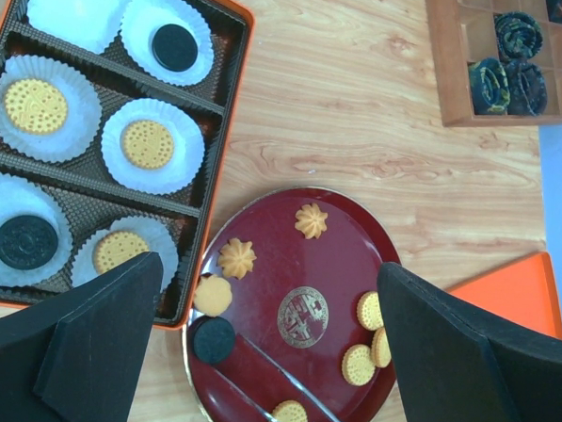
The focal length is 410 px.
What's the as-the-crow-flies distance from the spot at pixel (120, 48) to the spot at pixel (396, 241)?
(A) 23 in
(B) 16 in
B
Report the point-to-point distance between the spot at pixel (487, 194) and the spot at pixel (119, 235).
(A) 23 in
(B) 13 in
A
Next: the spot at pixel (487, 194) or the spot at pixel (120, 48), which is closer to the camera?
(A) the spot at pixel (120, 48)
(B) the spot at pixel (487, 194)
A
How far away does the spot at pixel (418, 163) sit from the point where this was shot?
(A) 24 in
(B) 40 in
A
